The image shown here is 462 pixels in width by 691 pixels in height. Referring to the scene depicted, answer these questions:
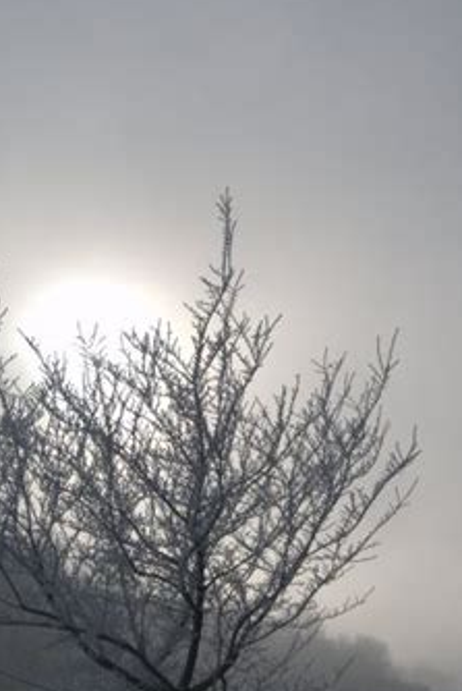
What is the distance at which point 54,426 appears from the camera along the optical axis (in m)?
10.7

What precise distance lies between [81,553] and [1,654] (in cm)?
4297

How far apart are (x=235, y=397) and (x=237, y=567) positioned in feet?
6.79

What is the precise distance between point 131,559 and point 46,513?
1123mm

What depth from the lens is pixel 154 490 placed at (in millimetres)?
10606

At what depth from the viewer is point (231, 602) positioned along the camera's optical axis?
36.6 ft

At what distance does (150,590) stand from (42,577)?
1.35 meters

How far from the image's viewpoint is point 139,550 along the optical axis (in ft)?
34.8

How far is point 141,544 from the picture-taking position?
10.5 m

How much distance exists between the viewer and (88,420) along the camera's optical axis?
10.6 metres

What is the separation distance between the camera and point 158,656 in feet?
37.4

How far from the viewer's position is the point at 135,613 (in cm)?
1090

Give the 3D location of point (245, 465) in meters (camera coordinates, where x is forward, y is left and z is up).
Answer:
(10.76, -0.18, -1.47)

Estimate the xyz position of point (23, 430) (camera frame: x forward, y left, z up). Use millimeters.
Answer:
(10405, 2352, -1004)

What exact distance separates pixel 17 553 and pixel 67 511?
0.75 m

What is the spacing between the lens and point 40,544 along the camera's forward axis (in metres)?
10.5

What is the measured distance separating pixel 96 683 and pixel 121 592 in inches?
65.2

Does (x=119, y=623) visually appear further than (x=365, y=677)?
No

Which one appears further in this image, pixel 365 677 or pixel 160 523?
pixel 365 677

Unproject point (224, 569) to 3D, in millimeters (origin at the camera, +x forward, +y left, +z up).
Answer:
(10753, 73, -2733)
